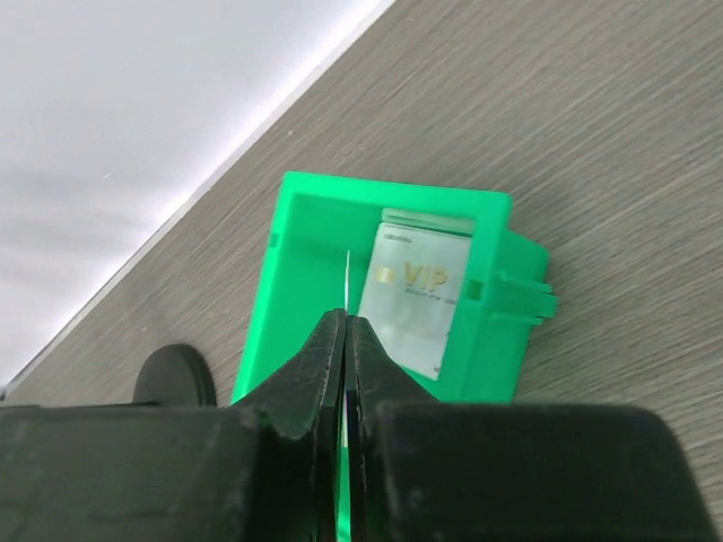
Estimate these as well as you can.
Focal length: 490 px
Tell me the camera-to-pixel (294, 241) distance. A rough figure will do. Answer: 241 mm
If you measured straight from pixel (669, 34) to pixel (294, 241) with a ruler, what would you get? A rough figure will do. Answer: 193 mm
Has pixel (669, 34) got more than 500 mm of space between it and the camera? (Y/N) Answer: N
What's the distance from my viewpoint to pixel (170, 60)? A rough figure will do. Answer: 335 mm
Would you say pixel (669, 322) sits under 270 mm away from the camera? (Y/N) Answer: Y
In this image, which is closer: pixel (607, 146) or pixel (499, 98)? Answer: pixel (607, 146)
